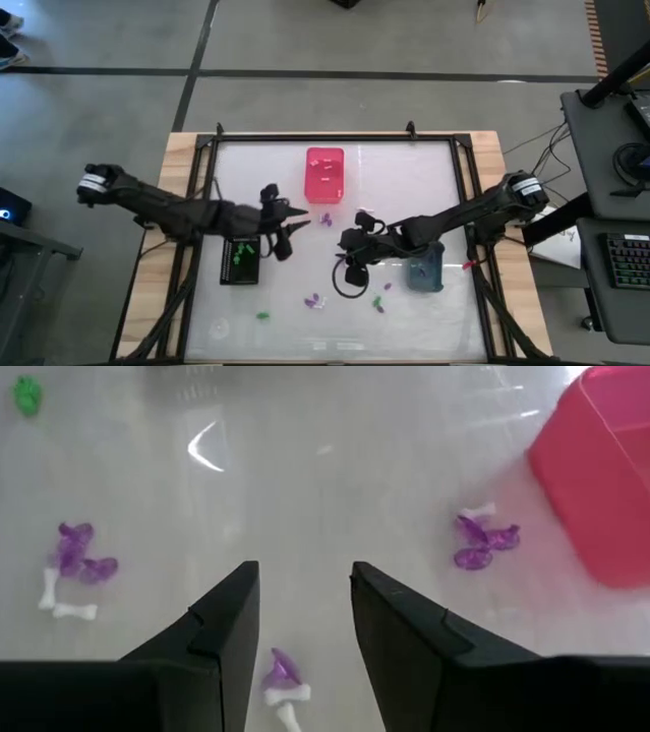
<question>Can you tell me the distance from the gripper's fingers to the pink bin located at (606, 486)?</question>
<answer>~20.0 cm.</answer>
